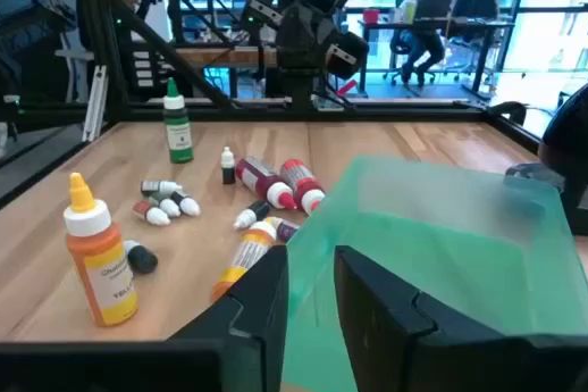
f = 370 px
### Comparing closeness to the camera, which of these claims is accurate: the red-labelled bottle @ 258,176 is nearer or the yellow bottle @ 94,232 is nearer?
the yellow bottle is nearer

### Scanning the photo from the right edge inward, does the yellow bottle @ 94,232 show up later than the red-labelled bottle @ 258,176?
yes

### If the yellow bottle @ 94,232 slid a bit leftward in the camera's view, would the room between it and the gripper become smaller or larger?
larger

